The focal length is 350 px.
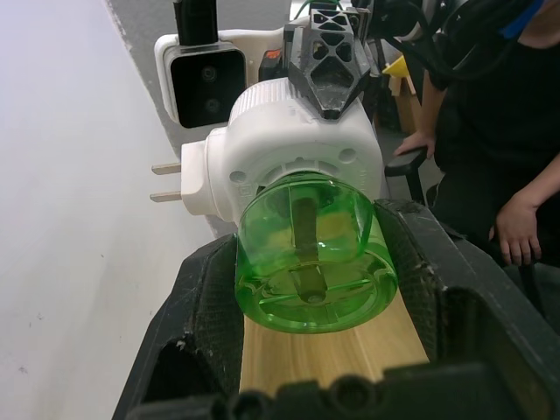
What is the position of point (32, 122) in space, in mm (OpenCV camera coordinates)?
(-211, -73, 288)

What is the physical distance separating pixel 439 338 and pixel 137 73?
24.90 inches

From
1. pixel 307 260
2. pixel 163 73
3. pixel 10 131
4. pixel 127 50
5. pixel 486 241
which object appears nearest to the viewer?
pixel 307 260

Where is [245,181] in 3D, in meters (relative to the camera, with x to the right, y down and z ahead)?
(-0.012, -0.009, 0.115)

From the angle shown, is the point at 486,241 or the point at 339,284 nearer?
the point at 339,284

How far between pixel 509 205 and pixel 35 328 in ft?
3.384

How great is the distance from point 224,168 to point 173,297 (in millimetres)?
51

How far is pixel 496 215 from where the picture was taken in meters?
0.933

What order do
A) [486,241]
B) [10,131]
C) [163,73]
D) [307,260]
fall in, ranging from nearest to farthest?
1. [307,260]
2. [163,73]
3. [10,131]
4. [486,241]

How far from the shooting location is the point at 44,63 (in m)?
0.320

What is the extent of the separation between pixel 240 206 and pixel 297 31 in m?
0.067

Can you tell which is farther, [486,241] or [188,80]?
[486,241]

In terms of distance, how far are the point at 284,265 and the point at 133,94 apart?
1.793 feet

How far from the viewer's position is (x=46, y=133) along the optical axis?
0.303 meters

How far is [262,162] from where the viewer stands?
0.362 feet

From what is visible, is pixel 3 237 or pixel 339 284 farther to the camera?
pixel 3 237

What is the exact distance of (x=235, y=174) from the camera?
116 millimetres

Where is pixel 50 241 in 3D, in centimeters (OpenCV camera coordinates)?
(-18.9, 2.8, 27.8)

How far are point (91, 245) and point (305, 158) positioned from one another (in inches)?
11.92

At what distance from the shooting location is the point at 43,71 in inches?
12.45

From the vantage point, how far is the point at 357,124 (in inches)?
4.19

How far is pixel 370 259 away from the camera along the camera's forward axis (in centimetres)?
8.8

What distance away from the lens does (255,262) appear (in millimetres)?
91
